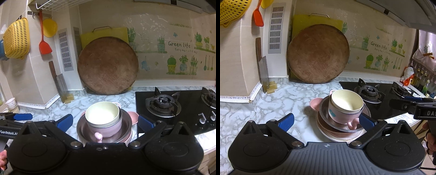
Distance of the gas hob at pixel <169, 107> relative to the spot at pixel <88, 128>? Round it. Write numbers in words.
thirty-eight centimetres

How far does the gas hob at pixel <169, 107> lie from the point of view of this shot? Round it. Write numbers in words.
forty-two centimetres

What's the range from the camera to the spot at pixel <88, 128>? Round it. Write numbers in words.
thirty-four centimetres

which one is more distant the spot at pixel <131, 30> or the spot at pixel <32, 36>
the spot at pixel <131, 30>

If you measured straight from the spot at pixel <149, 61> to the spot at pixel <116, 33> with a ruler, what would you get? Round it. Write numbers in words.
thirty-one centimetres

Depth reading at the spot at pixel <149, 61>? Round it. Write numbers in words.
sixty-five centimetres

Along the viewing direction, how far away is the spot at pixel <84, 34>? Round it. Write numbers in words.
sixty-two centimetres

